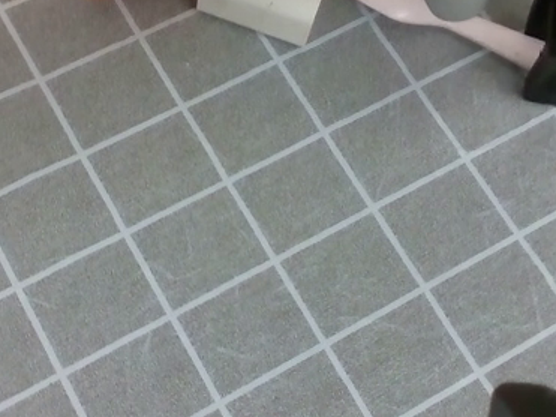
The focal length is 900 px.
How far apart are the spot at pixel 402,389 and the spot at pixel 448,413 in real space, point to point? 2.0 cm
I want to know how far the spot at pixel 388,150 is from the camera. 40.9 cm
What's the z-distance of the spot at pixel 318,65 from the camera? 41.9 cm
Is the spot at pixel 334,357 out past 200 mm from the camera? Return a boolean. true
